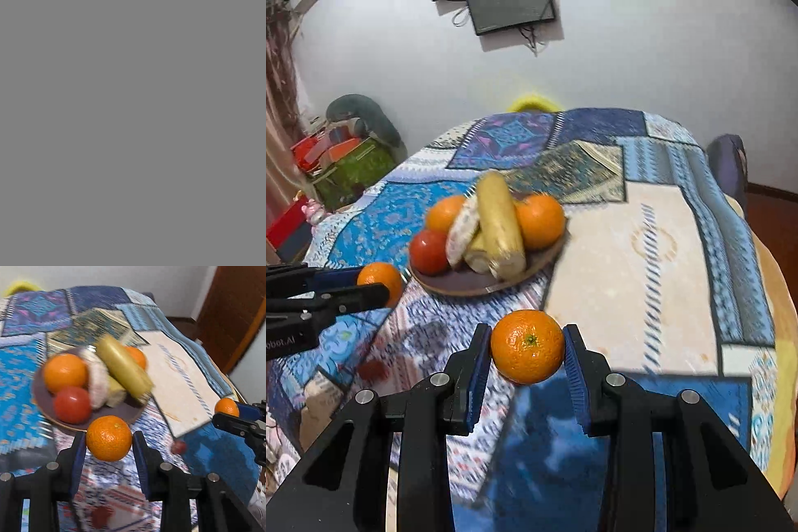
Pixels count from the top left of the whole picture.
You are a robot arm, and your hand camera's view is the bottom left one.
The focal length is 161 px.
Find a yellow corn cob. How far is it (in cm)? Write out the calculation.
Location: (122, 367)
Edge pixels: (99, 339), (149, 397)
Apparent size = sqrt((149 - 99)^2 + (397 - 339)^2) = 77 px
Physical size: about 10.8 cm
Depth = focal length * physical size / apparent size = 161 * 10.8 / 77 = 22.6 cm
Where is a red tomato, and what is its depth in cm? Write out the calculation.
Location: (72, 404)
Edge pixels: (68, 386), (75, 424)
Apparent size = sqrt((75 - 68)^2 + (424 - 386)^2) = 39 px
Physical size: about 4.9 cm
Depth = focal length * physical size / apparent size = 161 * 4.9 / 39 = 20.2 cm
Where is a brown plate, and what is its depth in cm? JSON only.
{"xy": [125, 413], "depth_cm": 23.3}
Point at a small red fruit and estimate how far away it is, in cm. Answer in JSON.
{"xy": [178, 447], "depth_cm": 20.9}
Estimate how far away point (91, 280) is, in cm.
107.6
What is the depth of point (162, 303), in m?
1.551
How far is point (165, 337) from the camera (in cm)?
41.7
